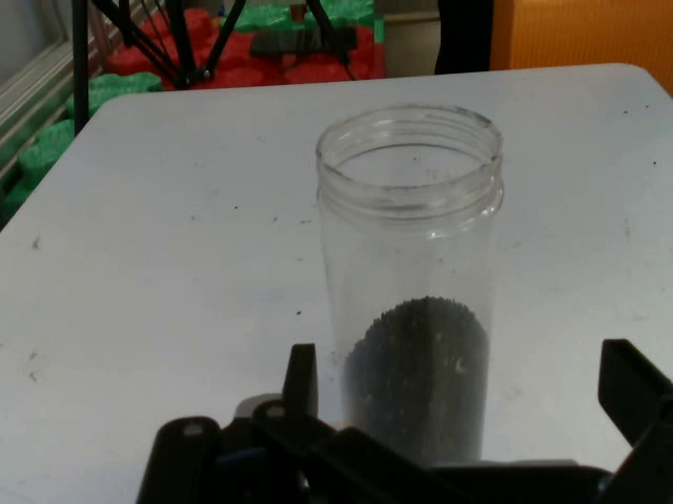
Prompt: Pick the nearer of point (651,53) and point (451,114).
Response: point (451,114)

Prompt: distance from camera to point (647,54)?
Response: 770 millimetres

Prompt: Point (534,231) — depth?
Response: 474 millimetres

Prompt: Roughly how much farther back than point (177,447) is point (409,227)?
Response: 76 millimetres

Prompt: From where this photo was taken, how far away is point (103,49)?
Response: 1029 millimetres

